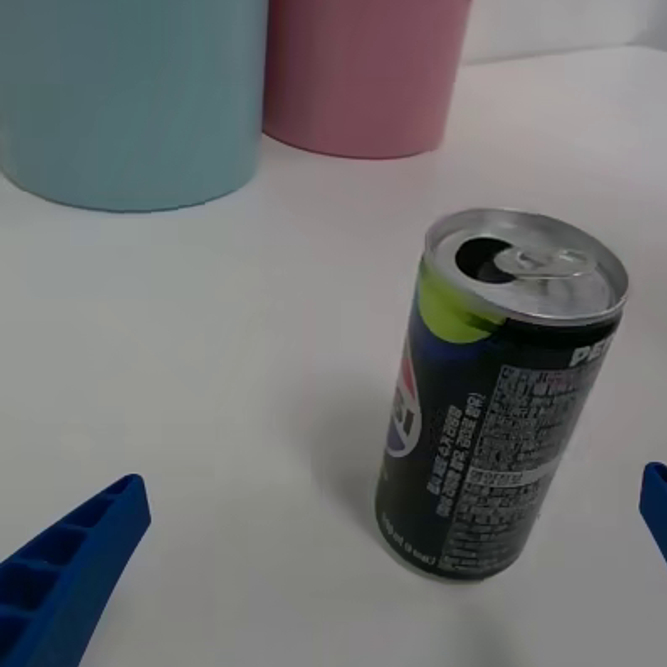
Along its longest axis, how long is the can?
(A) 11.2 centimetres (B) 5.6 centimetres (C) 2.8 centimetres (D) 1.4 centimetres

(A)

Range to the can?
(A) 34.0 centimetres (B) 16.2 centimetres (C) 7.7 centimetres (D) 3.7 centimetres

(B)

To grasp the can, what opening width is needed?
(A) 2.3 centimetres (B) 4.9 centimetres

(B)

